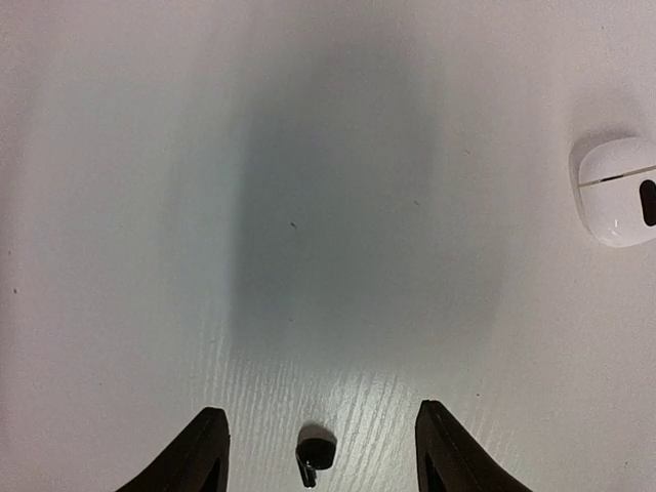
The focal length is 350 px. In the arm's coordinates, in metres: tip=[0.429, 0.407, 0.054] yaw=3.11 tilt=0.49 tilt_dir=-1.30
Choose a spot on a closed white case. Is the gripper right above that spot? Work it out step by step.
Closed white case: at (618, 190)
Where the gripper would land: (337, 368)
Gap right in the image ≈ 0.121 m
Gap up in the image ≈ 0.074 m
Image right, in the arm's axes = (cos(yaw), sin(yaw)) = (cos(3.11), sin(3.11)) = (-1.000, 0.032)
Image up, in the arm's axes = (-sin(yaw), cos(yaw)) = (-0.032, -1.000)
Move = gap right × image right + gap up × image up = 0.121 × (-1.000, 0.032) + 0.074 × (-0.032, -1.000) = (-0.123, -0.070) m
Target = tip + move = (0.429, 0.407) + (-0.123, -0.070) = (0.306, 0.337) m
Length of the move = √((-0.123)² + (-0.070)²) = 0.142 m
Lined up (within 0.02 m)? 0.142 ≥ 0.02, so no
